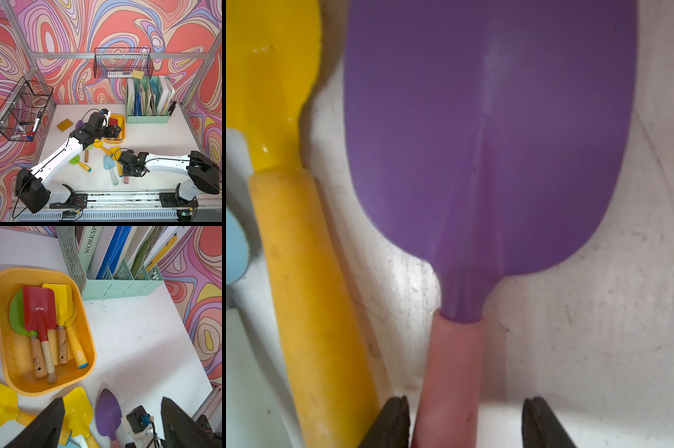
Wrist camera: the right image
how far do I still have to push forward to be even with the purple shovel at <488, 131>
0.7 inches.

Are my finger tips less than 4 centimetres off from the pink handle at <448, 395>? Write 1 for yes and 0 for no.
1

